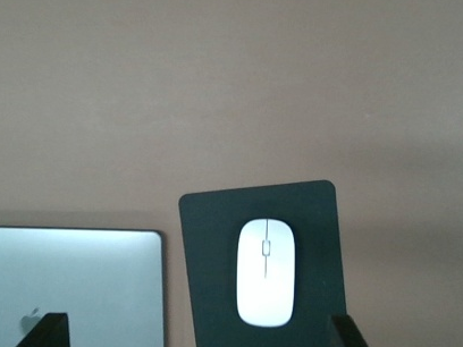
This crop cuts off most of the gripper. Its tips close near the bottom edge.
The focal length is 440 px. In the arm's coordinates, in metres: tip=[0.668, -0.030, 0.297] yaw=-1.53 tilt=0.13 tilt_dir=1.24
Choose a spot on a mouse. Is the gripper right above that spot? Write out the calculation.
Mouse: at (266, 243)
Spot straight below the gripper: (249, 220)
Gap right in the picture ≈ 0.016 m
Gap up in the picture ≈ -0.023 m
Picture right, in the arm's axes = (cos(yaw), sin(yaw)) = (cos(-1.53), sin(-1.53)) = (0.041, -0.999)
Picture up, in the arm's axes = (-sin(yaw), cos(yaw)) = (0.999, 0.041)
Move = gap right × picture right + gap up × picture up = 0.016 × (0.041, -0.999) + (-0.023) × (0.999, 0.041) = (-0.022, -0.017) m
Goal = tip + move = (0.668, -0.030) + (-0.022, -0.017) = (0.646, -0.047) m
Length of the move = √((-0.022)² + (-0.017)²) = 0.028 m
Lined up (within 0.02 m)? 0.028 ≥ 0.02, so no
